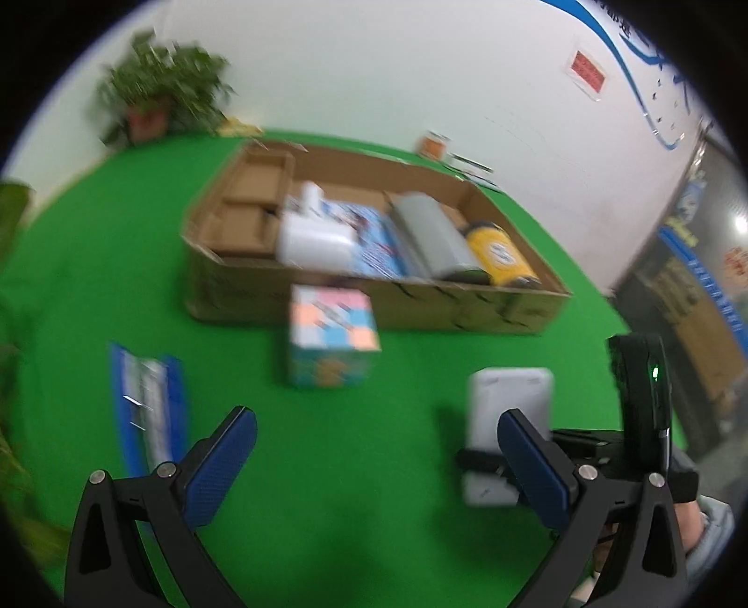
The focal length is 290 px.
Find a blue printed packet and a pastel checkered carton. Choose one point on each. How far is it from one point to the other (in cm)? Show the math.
Blue printed packet: pixel (374, 243), depth ~ 31.9 cm
Pastel checkered carton: pixel (332, 337), depth ~ 19.7 cm
Gap across the image ~ 10.3 cm
Depth gap = 31.9 - 19.7 = 12.2 cm
Distance = sqrt(gap across the image**2 + depth gap**2) = sqrt(10.3**2 + 12.2**2) = 16.0 cm
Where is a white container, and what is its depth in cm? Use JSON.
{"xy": [313, 239], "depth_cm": 21.6}
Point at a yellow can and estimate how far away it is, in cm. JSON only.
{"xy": [500, 253], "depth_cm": 29.8}
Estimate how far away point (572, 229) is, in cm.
132.4
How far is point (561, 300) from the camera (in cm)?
31.3
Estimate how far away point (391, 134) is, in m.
0.858
